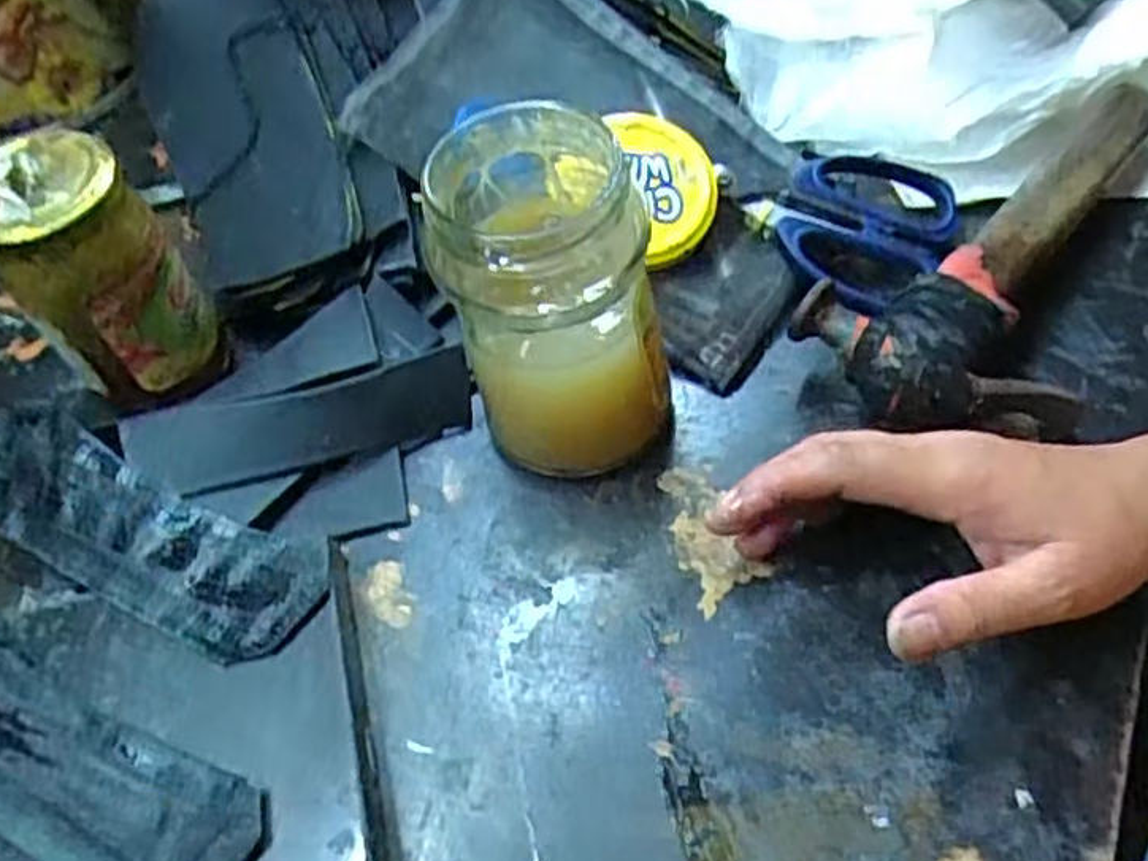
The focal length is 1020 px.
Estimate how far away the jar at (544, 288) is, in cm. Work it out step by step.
Edges: (489, 107), (625, 467)
True size ≈ 14.6 cm
Apparent size = √((625 - 489)² + (467 - 107)²) = 385 px
Distance = focal length · true size / apparent size = 1020 · 14.6 / 385 = 38.7 cm
